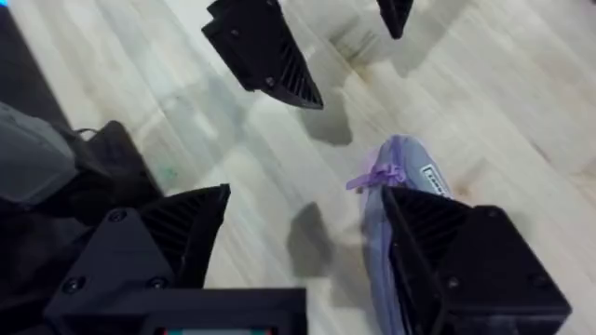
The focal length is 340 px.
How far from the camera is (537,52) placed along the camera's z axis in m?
0.360

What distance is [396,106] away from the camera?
38.9 cm

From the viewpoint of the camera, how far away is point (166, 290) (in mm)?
103

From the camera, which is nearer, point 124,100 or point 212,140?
point 212,140

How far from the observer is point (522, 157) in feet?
1.156

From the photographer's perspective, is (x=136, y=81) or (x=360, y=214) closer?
(x=360, y=214)

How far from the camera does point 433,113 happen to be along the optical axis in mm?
378

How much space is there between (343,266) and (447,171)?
0.155 metres

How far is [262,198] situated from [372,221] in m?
0.152

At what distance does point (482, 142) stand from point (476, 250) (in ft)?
0.925

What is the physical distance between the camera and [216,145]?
1.439ft

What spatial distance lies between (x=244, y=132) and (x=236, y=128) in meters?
0.013

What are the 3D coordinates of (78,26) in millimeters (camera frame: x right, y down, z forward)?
(-341, -208, 518)

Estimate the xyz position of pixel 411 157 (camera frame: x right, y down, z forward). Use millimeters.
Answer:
(102, -5, 319)

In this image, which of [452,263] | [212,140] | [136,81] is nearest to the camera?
[452,263]

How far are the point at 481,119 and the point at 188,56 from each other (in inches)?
14.78

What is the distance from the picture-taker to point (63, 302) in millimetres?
101

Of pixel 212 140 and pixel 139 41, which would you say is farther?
pixel 139 41

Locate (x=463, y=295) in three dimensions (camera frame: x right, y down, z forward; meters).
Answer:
(0.049, 0.040, 0.103)

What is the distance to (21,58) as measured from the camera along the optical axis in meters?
0.526

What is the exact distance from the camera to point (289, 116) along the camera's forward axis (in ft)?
1.375

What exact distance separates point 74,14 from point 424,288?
0.627m

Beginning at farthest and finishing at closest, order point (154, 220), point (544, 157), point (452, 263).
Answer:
1. point (544, 157)
2. point (154, 220)
3. point (452, 263)
